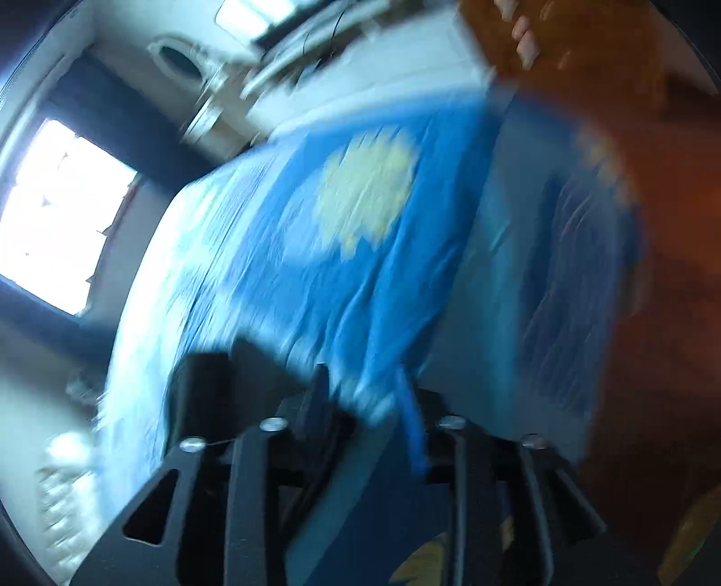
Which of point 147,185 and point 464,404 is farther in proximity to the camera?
point 147,185

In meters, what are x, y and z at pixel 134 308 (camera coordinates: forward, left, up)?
(0.823, 0.922, -0.028)

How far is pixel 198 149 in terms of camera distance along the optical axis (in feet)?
7.390

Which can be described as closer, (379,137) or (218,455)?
(218,455)

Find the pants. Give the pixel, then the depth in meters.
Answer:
[216,383], 0.210 meters

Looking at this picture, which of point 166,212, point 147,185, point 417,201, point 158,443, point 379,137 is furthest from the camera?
point 147,185

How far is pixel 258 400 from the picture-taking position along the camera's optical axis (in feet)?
0.623

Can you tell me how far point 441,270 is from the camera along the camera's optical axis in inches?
5.77

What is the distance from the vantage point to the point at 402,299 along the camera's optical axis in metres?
0.153

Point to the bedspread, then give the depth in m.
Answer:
(342,270), 0.188 m

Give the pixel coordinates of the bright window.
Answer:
[49, 211]

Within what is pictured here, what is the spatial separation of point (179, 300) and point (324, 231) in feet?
1.134

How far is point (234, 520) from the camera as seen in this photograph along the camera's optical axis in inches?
1.57

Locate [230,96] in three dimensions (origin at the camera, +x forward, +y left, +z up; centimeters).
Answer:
(144.3, 99.1, 151.7)

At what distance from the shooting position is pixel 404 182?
18.8 centimetres

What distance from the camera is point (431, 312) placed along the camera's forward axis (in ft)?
0.464

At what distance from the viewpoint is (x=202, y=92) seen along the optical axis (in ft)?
5.532

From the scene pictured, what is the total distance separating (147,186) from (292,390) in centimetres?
312.1

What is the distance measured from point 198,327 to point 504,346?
33.2 centimetres

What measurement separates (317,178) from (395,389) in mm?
221
